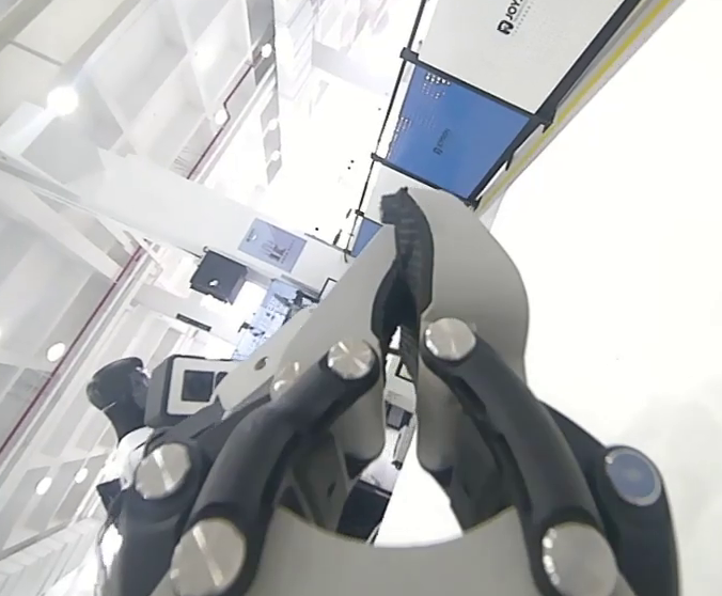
Tell me if pixel [14, 402] is beyond 4 metres from the camera. Reply YES or NO.
YES.
Tell me if pixel [250, 59] is beyond 15 metres from the camera. Reply YES or NO.
NO.
Tell me if pixel [576, 159] is beyond 0.8 metres from the camera. Reply YES or NO.
NO.
